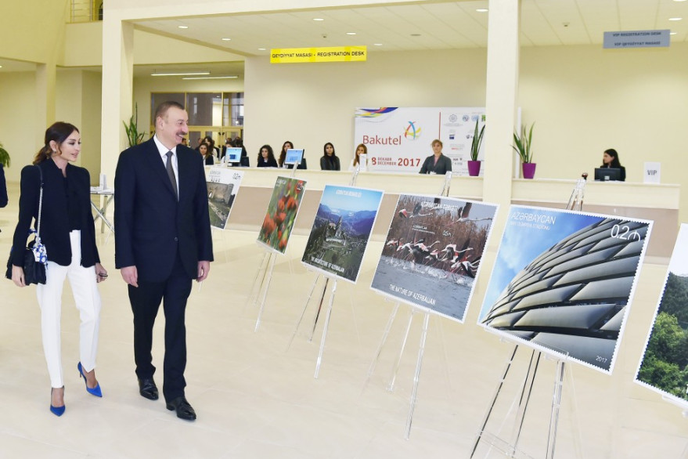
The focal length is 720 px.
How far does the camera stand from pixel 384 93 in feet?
52.7

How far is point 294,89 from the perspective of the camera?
17.0 metres

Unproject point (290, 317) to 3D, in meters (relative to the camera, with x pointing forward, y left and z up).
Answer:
(6.61, 0.49, -0.81)

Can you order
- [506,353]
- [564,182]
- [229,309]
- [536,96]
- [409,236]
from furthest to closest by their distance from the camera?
[536,96]
[564,182]
[229,309]
[506,353]
[409,236]

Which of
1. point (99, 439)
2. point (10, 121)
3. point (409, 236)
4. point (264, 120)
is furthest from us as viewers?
point (10, 121)

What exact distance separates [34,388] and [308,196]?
8598mm

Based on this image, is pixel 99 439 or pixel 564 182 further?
pixel 564 182

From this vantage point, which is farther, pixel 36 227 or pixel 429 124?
pixel 429 124

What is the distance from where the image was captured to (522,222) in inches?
139

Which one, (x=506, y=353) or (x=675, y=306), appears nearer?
(x=675, y=306)

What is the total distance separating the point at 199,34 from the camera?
14227mm

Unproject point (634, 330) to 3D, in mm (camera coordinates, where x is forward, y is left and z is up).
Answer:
(6516, -2638, -921)

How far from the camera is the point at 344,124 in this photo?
1652 centimetres

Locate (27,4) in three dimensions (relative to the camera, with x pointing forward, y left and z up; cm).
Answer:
(1852, 818, 581)

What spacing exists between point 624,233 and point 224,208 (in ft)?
19.8

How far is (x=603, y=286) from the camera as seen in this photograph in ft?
10.0

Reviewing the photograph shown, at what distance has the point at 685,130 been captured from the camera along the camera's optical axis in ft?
44.3

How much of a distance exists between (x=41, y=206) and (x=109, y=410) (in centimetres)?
120

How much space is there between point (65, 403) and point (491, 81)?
8.04 m

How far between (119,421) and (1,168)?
2.18 m

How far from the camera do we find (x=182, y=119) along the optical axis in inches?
154

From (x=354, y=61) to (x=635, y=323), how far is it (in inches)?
428

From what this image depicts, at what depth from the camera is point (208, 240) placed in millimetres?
4113
